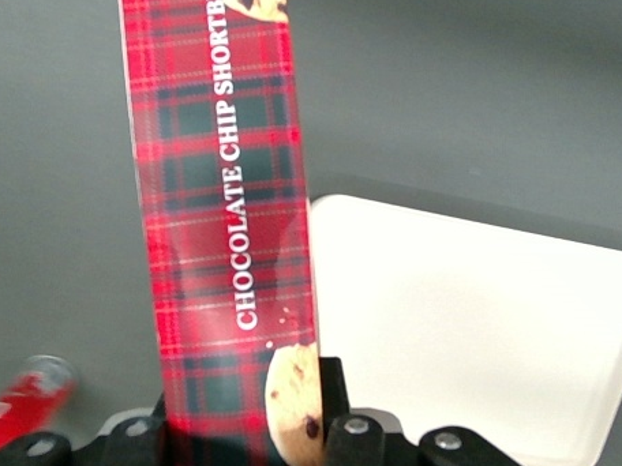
pixel (528, 435) camera distance ... 0.61 m
lens-to-pixel (231, 217) distance ... 0.12 m
pixel (428, 7) / pixel (231, 217) distance ... 0.43 m
estimated depth of pixel (7, 255) ... 0.48 m
estimated 3D distance, pixel (431, 93) to pixel (7, 255) ... 0.43 m
lens-to-pixel (428, 7) distance ... 0.47 m
viewer distance to pixel (573, 141) ... 0.52 m
